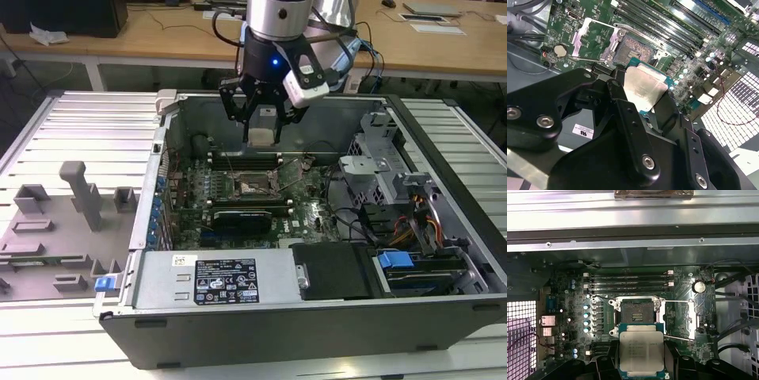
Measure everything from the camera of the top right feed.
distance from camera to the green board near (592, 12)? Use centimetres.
~23 cm
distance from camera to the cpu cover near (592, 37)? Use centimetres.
~25 cm
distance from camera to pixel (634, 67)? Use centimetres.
~13 cm
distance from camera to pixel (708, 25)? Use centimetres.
~23 cm
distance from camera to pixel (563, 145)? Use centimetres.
~18 cm
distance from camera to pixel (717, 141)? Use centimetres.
~11 cm
